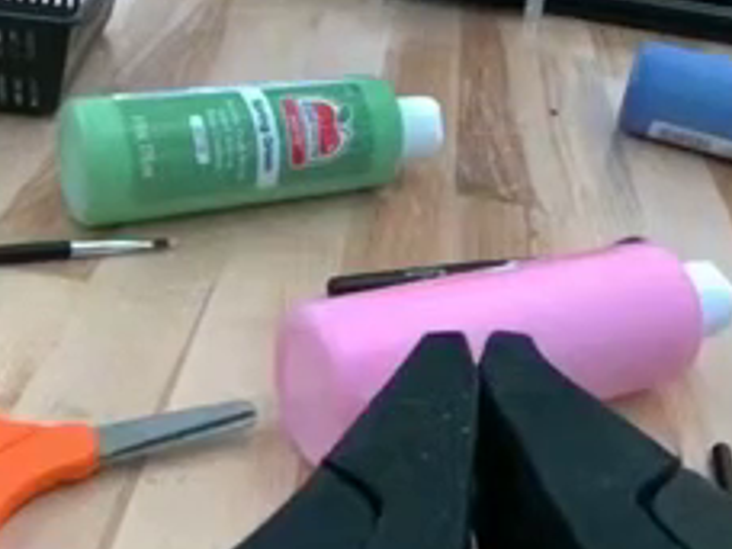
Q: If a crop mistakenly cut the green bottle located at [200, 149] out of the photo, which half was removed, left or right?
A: left
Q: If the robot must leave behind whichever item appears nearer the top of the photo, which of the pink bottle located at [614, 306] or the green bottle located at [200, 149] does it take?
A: the pink bottle
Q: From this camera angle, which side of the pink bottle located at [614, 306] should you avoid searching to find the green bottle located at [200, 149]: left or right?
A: right
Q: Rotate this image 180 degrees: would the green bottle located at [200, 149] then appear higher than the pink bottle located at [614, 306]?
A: no
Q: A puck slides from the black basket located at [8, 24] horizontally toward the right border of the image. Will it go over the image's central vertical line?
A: yes
